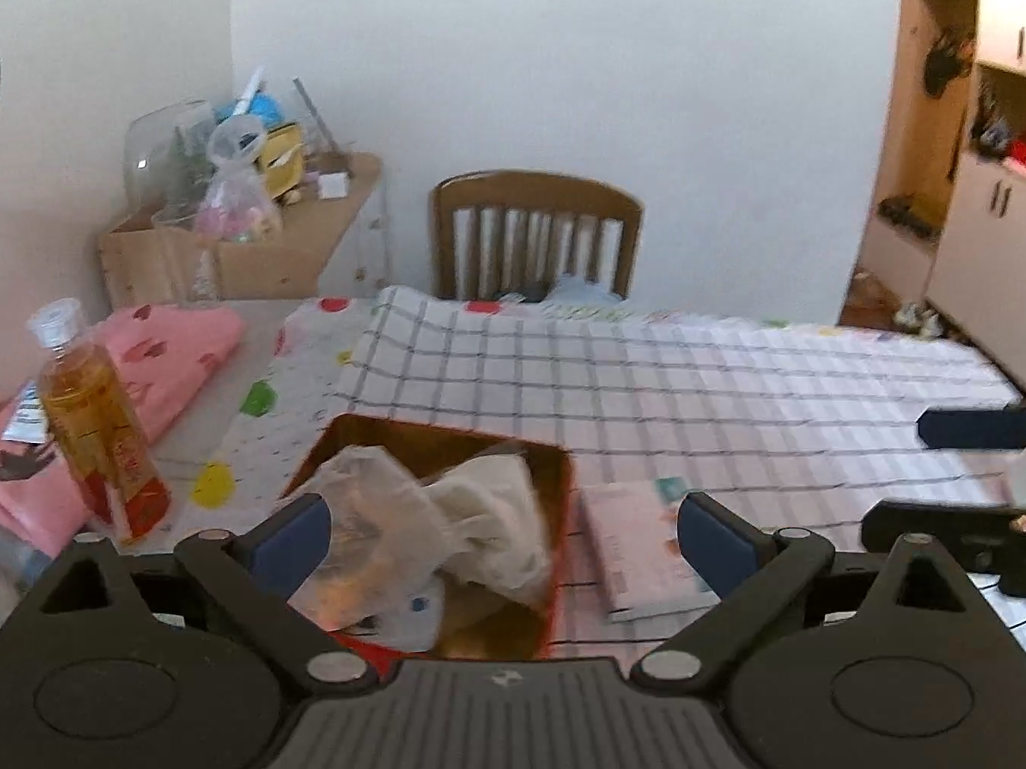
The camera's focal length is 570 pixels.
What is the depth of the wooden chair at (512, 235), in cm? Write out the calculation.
Actual span ≈ 45.7 cm
Edges: (430, 235), (640, 235)
Apparent span = 640 - 430 = 210 px
Depth = focal length * actual span / apparent span = 570 * 45.7 / 210 = 124.0 cm
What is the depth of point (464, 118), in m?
1.166
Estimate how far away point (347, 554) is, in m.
0.298
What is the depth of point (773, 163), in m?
1.229
